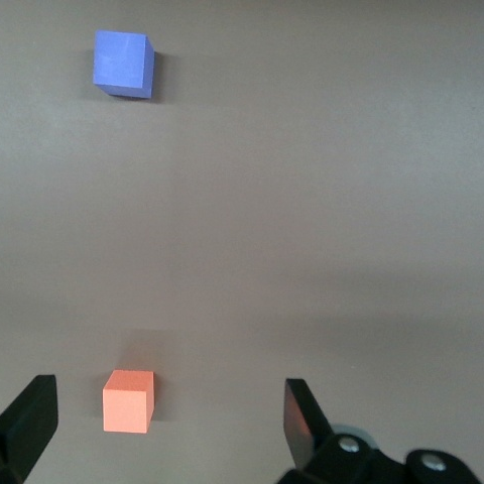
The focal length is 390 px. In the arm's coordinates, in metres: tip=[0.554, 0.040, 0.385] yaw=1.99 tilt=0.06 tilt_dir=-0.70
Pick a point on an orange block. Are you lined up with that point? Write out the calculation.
Orange block: pixel (128, 399)
Where the gripper would land: (204, 246)
Gap right in the image ≈ -0.105 m
Gap up in the image ≈ -0.202 m
Image right, in the arm's axes = (cos(yaw), sin(yaw)) = (cos(1.99), sin(1.99)) = (-0.407, 0.913)
Image up, in the arm's axes = (-sin(yaw), cos(yaw)) = (-0.913, -0.407)
Move = gap right * image right + gap up * image up = -0.105 * (-0.407, 0.913) + (-0.202) * (-0.913, -0.407) = (0.227, -0.014) m
New position = tip + move = (0.554, 0.040) + (0.227, -0.014) = (0.781, 0.026) m
Distance to move = sqrt(0.227^2 + (-0.014)^2) = 0.227 m
Lined up (within 0.02 m)? 0.227 >= 0.02, so no
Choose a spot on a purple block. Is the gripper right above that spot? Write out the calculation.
Purple block: pixel (122, 63)
Where the gripper would land: (204, 246)
Gap right in the image ≈ -0.090 m
Gap up in the image ≈ 0.228 m
Image right, in the arm's axes = (cos(yaw), sin(yaw)) = (cos(1.99), sin(1.99)) = (-0.407, 0.913)
Image up, in the arm's axes = (-sin(yaw), cos(yaw)) = (-0.913, -0.407)
Move = gap right * image right + gap up * image up = -0.090 * (-0.407, 0.913) + 0.228 * (-0.913, -0.407) = (-0.172, -0.175) m
New position = tip + move = (0.554, 0.040) + (-0.172, -0.175) = (0.382, -0.135) m
Distance to move = sqrt((-0.172)^2 + (-0.175)^2) = 0.245 m
Lined up (within 0.02 m)? 0.245 >= 0.02, so no
